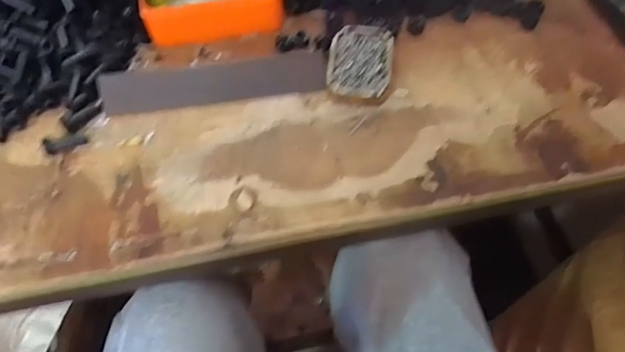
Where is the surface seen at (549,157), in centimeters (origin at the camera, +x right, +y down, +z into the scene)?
(21.9, -1.7, 42.5)

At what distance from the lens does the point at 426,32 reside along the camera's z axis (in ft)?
1.645

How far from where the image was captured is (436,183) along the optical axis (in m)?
0.409

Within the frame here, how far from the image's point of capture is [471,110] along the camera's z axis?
1.489ft

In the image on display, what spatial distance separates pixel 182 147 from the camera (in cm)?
43.4

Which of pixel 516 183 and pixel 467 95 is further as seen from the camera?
pixel 467 95

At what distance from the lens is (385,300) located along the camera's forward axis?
0.423 m

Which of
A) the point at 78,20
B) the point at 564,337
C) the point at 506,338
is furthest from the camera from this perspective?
the point at 506,338

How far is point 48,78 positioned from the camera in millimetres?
465

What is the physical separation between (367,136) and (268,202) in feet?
0.375

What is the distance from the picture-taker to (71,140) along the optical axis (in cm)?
43.8

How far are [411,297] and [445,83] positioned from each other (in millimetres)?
217

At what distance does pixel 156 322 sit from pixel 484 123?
0.351 m

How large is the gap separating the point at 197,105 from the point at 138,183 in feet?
0.326

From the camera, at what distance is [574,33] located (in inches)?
19.31

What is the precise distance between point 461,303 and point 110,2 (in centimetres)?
47.0

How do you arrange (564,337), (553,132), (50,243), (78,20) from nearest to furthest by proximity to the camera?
(50,243) < (553,132) < (78,20) < (564,337)

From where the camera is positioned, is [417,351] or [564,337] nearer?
[417,351]

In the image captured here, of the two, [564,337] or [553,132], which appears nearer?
[553,132]

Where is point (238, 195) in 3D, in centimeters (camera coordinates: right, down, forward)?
(-6.6, 1.7, 41.1)

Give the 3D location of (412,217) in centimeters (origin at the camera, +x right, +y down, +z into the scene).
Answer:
(8.6, 3.5, 39.6)

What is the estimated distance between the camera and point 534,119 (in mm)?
439

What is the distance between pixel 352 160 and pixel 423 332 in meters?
0.166
